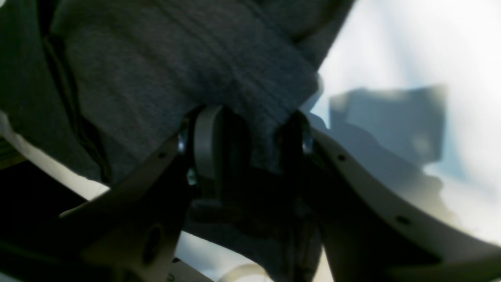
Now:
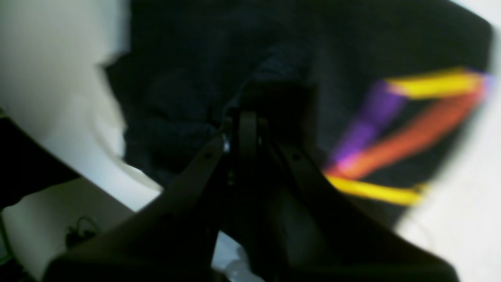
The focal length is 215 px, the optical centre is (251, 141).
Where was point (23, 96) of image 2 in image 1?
out of view
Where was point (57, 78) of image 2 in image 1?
out of view
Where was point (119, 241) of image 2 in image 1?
on the gripper
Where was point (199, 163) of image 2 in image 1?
on the gripper
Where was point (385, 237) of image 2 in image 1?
on the gripper
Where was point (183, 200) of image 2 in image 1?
on the gripper
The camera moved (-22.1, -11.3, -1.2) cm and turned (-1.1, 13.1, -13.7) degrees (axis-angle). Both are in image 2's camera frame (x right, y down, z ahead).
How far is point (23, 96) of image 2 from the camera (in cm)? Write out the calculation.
In image 1: out of view, so can't triangulate
Estimated depth: about 25.6 cm
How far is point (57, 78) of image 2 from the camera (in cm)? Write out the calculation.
In image 1: out of view, so can't triangulate
Estimated depth: about 22.8 cm
